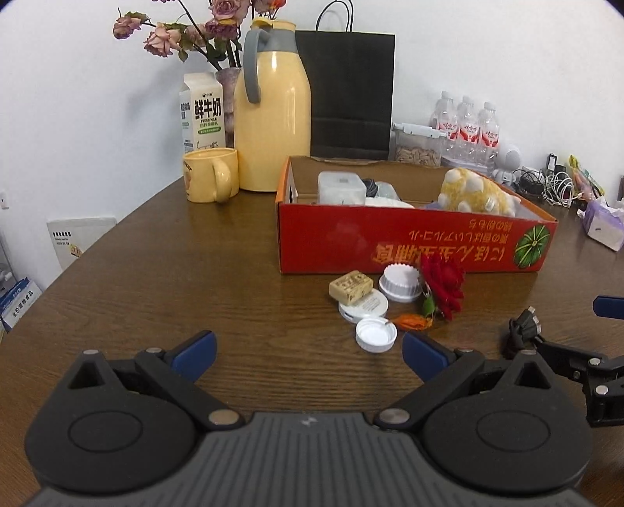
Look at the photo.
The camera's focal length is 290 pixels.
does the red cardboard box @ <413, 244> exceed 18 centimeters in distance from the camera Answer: Yes
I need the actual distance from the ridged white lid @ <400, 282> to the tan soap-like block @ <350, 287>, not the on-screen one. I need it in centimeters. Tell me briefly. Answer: They're about 5.0 centimeters apart.
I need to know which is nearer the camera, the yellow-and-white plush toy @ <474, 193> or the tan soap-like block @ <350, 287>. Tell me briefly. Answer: The tan soap-like block is in front.
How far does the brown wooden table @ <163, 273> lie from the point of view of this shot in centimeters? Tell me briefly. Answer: It's roughly 27.6 centimeters from the lens.
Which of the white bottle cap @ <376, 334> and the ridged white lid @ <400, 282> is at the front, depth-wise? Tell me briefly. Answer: That's the white bottle cap.
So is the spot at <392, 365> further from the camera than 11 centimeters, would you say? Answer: Yes
